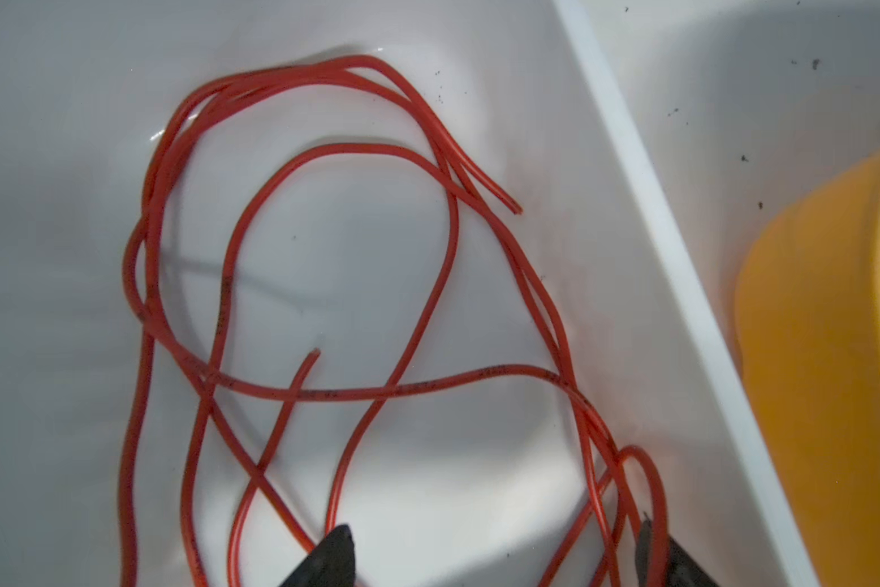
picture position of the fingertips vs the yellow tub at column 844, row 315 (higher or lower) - lower
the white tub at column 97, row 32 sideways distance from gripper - 0.123 metres left
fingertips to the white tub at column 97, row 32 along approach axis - 0.087 metres
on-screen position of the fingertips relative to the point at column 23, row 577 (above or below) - above
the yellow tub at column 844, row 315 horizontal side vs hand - right
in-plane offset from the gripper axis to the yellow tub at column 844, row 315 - 0.079 metres right and 0.051 metres up
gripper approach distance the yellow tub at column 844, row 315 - 0.013 metres
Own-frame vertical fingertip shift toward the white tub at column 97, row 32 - up
